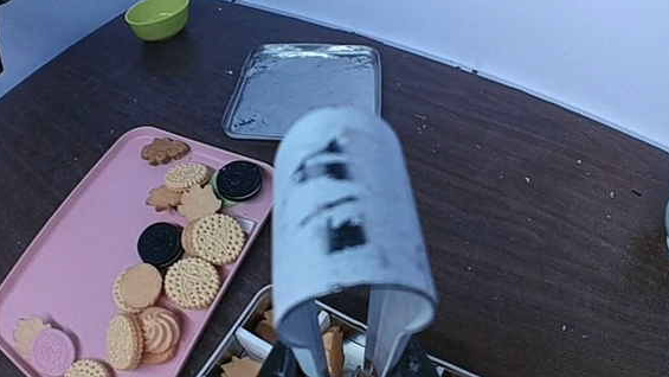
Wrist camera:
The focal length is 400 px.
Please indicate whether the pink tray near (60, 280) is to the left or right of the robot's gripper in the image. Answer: left
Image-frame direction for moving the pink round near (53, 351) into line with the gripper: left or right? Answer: right
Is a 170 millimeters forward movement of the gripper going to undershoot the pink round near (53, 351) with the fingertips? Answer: no
